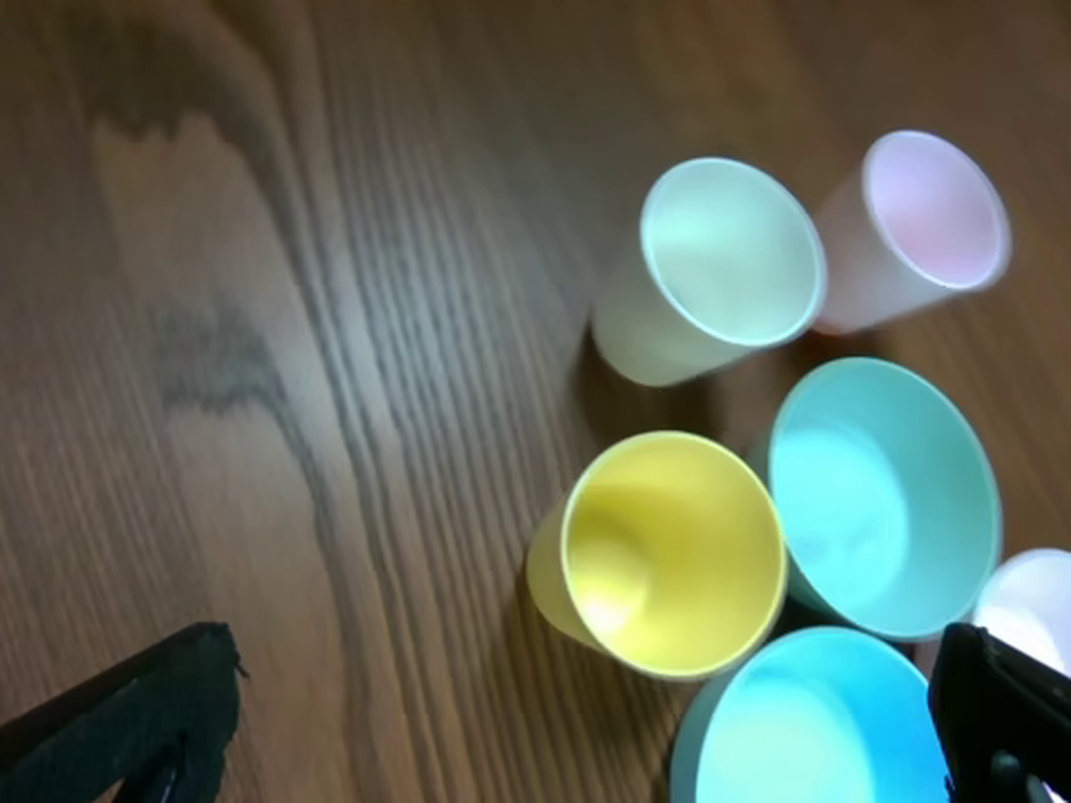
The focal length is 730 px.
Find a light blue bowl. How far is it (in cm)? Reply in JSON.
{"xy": [869, 460], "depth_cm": 36.6}
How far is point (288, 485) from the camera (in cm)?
27.6
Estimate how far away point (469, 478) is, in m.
0.300
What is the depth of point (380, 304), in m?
0.309
